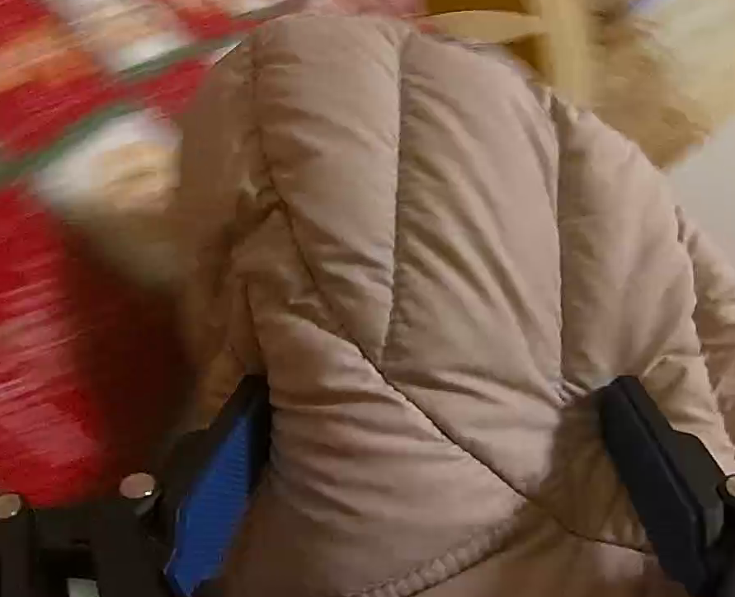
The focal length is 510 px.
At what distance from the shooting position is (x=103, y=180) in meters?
0.202

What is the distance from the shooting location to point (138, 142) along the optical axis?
228 millimetres

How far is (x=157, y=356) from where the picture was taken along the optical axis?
0.619 ft

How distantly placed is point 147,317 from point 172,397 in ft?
0.113

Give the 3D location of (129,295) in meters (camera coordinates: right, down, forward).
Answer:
(-0.098, 0.001, 0.191)

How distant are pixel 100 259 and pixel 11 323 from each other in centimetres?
5.3

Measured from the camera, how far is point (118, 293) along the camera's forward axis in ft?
0.613

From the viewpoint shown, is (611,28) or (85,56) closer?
(85,56)

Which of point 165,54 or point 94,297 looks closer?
point 94,297

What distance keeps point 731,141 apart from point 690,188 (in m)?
0.295

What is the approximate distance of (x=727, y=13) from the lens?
4.351 ft

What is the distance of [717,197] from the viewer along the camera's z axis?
6.200ft

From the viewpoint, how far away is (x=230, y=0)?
1.352ft

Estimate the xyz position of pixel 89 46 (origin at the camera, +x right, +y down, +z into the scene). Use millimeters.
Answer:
(-157, -128, 219)

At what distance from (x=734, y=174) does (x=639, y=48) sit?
825mm

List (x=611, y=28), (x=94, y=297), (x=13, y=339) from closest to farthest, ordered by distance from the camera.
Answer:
(x=13, y=339), (x=94, y=297), (x=611, y=28)

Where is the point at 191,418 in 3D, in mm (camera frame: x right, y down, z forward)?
(-70, 48, 187)

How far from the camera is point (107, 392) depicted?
16.3 centimetres

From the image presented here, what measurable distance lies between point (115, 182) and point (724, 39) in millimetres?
2118

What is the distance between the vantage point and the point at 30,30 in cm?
18.5

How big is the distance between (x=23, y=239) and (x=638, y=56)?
1.977 meters

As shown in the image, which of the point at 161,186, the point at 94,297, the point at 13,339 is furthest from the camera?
the point at 161,186

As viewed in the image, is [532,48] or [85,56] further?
[532,48]
